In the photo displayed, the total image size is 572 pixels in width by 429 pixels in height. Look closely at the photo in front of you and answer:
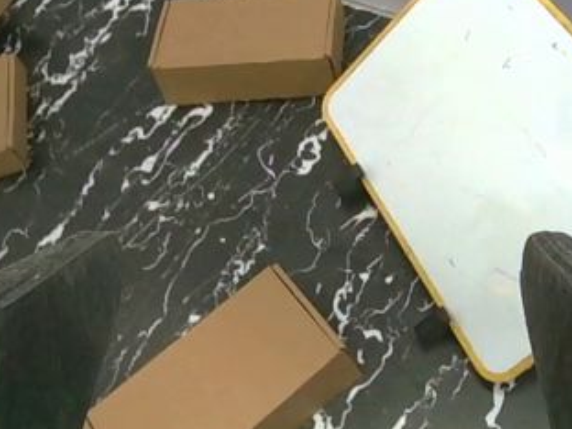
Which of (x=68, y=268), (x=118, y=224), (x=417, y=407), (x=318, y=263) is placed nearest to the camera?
(x=68, y=268)

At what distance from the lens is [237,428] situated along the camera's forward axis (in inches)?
20.53

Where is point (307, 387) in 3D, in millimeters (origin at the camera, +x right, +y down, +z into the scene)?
(16, 124, 530)

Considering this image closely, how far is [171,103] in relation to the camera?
74.4 centimetres

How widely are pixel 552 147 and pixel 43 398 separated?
44.9cm

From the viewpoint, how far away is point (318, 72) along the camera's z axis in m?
0.68

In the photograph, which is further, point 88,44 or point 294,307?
point 88,44

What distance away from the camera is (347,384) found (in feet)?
1.84

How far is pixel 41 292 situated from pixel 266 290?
1.469 feet

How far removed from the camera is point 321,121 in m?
0.69

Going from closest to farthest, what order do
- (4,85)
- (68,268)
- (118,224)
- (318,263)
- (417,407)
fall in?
(68,268)
(417,407)
(318,263)
(118,224)
(4,85)

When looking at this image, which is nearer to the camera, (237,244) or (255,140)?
(237,244)

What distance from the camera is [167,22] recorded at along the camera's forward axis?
73.3 centimetres

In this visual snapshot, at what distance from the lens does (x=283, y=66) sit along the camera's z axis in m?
0.68

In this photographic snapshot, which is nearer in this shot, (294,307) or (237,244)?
(294,307)

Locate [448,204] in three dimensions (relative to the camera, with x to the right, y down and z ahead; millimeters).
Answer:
(127, -8, 555)

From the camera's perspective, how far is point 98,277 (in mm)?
140

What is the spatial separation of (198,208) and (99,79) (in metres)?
0.21

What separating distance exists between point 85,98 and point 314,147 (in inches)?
10.51

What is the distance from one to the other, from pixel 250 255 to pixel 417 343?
166mm

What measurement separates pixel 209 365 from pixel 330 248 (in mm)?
147

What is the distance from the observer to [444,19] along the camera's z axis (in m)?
0.57

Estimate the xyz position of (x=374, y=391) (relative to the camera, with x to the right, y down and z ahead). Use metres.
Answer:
(0.069, 0.134, 0.559)
